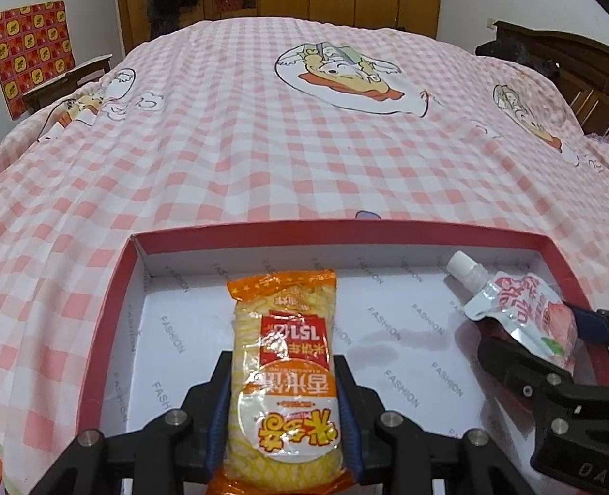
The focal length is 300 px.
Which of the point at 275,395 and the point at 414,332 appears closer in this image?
the point at 275,395

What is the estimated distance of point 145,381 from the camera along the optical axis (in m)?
0.105

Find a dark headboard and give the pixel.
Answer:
(592, 76)

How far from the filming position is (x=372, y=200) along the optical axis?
0.216 metres

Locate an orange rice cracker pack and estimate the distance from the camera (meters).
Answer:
(286,366), 0.093 meters

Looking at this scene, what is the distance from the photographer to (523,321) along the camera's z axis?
11.1 centimetres

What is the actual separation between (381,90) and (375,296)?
45.3 cm

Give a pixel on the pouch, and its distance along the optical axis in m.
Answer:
[519,314], 0.114 m

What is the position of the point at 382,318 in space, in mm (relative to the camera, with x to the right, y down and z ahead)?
(39, 34, 140)

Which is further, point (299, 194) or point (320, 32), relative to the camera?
point (320, 32)

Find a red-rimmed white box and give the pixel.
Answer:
[113, 303]

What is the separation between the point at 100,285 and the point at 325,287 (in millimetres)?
123

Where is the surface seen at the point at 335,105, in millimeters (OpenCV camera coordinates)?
(45, -195, 372)

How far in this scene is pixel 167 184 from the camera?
0.668ft

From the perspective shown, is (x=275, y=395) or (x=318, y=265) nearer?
(x=275, y=395)

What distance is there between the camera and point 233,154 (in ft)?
0.796

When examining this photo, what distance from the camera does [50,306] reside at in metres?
0.111

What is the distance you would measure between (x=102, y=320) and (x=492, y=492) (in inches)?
5.54

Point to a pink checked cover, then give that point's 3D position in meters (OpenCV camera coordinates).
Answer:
[292,148], at (-0.010, -0.092, 0.266)

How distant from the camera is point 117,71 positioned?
50.1cm

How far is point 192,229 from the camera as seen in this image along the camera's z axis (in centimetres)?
13.1

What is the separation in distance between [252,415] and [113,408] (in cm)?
6.1
